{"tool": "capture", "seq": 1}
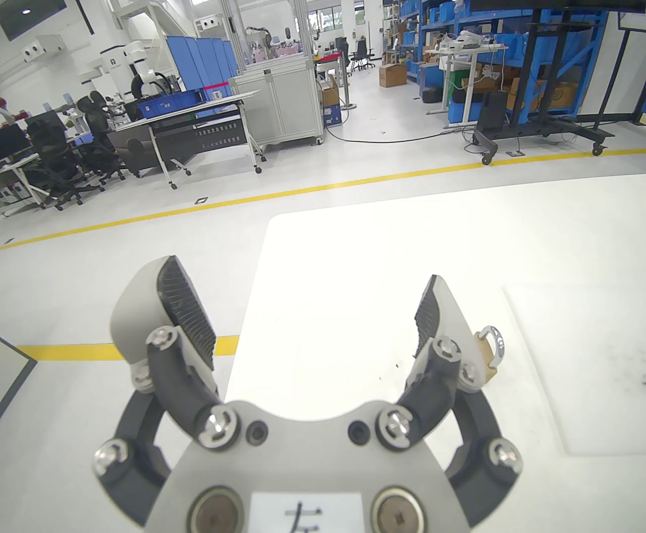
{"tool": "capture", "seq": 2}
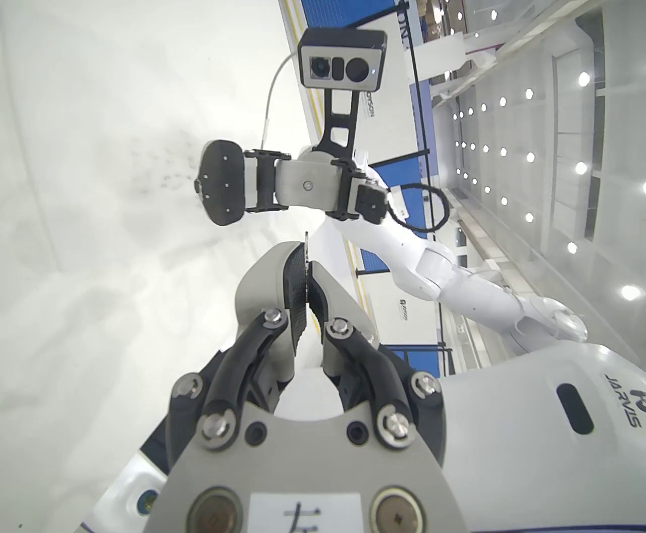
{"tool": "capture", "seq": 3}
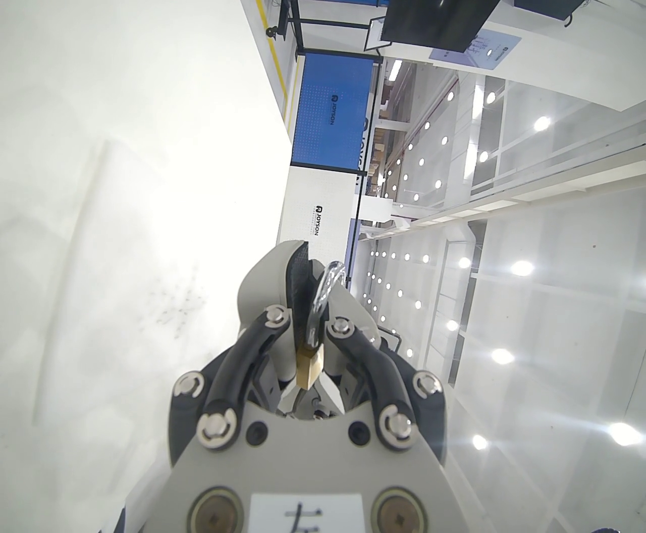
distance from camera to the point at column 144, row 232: 0.7 ft.
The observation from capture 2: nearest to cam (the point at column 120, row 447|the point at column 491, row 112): The point at column 120, row 447.
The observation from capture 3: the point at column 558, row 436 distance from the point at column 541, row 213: 10.4 ft.
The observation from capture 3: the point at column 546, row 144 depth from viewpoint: 10.7 ft.
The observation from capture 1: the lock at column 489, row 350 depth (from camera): 0.8 ft.
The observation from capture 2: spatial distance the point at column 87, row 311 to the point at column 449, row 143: 24.2 ft.
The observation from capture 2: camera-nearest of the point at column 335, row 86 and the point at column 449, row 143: The point at column 335, row 86.
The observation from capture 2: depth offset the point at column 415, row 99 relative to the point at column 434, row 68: -4.9 ft.
